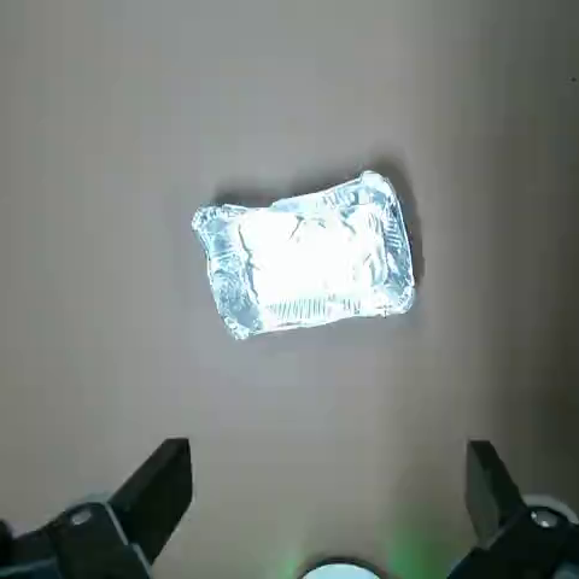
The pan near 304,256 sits 40.3cm from the gripper's fingertips.
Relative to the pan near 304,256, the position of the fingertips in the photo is lower.
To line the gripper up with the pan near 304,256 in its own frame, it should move 5.9cm left and 4.7cm up.
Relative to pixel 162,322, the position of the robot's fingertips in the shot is lower.
